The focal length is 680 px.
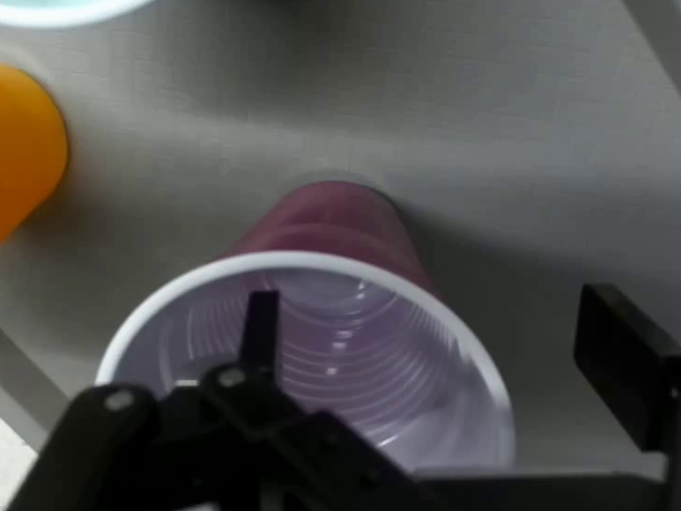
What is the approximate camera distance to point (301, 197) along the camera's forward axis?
0.752 feet

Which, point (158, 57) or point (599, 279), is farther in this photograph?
point (599, 279)

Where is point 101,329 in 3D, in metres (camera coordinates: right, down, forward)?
(-0.100, 0.031, 0.279)

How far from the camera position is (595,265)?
0.255 meters

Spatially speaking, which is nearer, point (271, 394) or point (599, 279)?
point (271, 394)

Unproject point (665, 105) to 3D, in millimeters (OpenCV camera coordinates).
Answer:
(109, -50, 233)

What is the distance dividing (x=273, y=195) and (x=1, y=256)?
116 mm

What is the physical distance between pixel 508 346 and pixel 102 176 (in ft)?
0.558

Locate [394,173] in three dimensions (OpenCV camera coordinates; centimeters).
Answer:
(1.9, -3.0, 24.6)

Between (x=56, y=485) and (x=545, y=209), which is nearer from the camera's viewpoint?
(x=56, y=485)

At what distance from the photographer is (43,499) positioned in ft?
0.288

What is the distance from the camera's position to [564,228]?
0.822 ft

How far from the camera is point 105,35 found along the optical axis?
23.4 centimetres

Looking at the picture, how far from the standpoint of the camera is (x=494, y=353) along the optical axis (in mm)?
271

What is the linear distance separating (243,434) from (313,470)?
19 mm

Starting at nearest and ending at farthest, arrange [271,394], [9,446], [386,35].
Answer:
[271,394] → [386,35] → [9,446]

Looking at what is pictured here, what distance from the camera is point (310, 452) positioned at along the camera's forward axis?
0.297 feet

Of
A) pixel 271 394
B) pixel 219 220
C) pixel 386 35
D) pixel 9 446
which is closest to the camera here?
pixel 271 394

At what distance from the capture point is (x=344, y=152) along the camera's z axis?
24.5 centimetres

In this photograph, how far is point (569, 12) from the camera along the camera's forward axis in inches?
8.79

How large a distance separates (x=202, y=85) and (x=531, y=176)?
0.399ft

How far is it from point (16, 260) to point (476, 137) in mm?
186

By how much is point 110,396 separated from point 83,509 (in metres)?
0.026
